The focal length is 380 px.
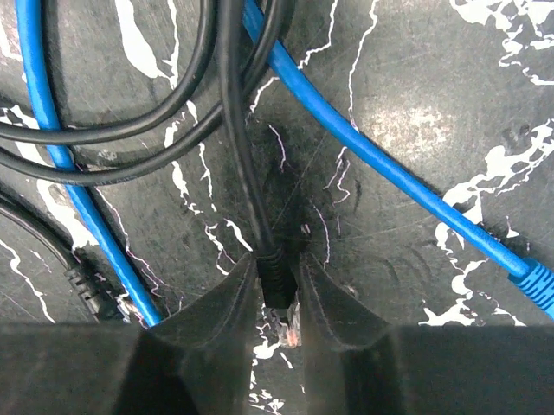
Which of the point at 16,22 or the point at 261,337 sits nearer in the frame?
the point at 16,22

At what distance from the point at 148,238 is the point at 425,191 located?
107 mm

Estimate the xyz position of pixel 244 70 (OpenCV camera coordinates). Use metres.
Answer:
(-0.010, -0.042, 0.114)

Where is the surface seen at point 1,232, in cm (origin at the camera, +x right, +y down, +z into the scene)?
(-11.5, 1.0, 15.7)

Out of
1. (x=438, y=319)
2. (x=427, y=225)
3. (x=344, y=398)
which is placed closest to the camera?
(x=344, y=398)

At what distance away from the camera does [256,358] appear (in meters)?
0.18

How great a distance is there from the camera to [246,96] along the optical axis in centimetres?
11.9

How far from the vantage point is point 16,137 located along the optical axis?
12.3 centimetres

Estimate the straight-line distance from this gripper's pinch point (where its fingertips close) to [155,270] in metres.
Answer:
0.05

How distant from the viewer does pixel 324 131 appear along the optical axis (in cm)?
12.7

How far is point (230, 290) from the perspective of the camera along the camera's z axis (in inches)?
4.01

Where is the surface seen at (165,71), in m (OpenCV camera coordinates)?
(-0.036, -0.044, 0.122)

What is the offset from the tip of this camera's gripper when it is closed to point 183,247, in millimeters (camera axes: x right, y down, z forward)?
(-32, -3, 4)

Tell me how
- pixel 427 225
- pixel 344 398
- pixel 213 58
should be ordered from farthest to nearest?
1. pixel 427 225
2. pixel 213 58
3. pixel 344 398

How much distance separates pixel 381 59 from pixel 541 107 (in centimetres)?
5.4

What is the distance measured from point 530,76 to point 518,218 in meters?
0.05

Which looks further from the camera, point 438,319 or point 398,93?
point 438,319

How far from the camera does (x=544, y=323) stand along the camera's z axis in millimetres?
157

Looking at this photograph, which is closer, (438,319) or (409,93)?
(409,93)

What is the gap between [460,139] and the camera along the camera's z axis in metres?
0.12

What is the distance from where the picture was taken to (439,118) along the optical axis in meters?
0.12

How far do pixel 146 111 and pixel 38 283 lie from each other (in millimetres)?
100

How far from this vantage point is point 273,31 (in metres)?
0.11

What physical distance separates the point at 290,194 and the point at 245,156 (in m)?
0.03

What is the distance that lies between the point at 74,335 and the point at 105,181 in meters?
0.11

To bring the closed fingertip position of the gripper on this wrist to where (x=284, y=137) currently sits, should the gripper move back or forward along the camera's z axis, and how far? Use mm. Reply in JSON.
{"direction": "back", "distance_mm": 21}

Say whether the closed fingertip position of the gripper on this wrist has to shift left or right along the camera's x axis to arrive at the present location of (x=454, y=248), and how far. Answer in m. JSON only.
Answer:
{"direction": "right", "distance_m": 0.074}
